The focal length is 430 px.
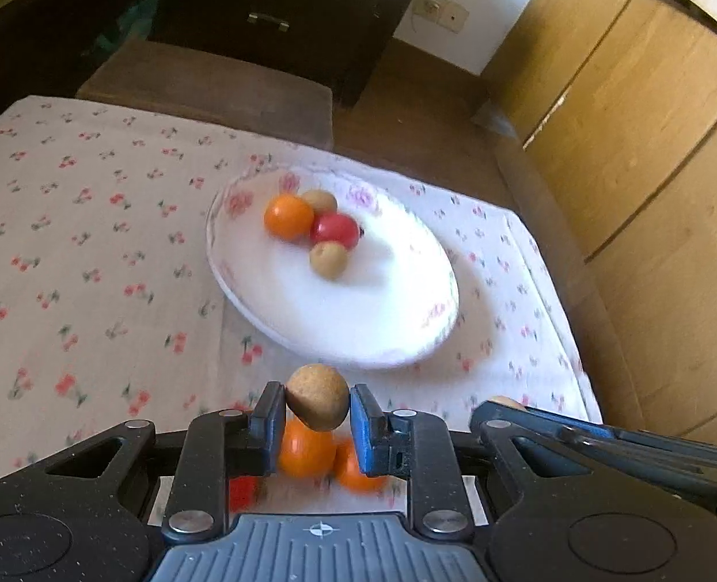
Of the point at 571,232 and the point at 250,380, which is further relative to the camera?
the point at 571,232

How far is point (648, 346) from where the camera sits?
65.5 centimetres

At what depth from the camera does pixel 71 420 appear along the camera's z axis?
0.581 ft

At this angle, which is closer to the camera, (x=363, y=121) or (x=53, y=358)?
(x=53, y=358)

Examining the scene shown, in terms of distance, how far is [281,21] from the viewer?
814 mm

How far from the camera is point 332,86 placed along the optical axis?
96.9 centimetres

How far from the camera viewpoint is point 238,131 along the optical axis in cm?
38.1

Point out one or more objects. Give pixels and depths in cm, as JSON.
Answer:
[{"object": "white plate", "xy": [380, 332], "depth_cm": 29.6}, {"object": "white tablecloth", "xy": [34, 263], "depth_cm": 21.5}, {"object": "small tan-brown round fruit", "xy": [318, 396], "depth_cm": 14.3}]

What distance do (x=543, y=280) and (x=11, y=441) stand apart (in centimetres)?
47.5

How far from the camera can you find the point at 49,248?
0.23 metres

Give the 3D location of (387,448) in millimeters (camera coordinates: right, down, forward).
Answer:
(8, 40, 105)

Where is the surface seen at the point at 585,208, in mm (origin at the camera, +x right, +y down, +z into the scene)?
(513, -184, 859)

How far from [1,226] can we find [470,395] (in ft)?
1.17

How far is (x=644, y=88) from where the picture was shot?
2.314ft

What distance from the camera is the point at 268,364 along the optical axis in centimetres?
25.3

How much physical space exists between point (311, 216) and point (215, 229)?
0.07 m

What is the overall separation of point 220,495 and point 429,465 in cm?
4.0

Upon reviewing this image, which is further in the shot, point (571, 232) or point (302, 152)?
point (571, 232)
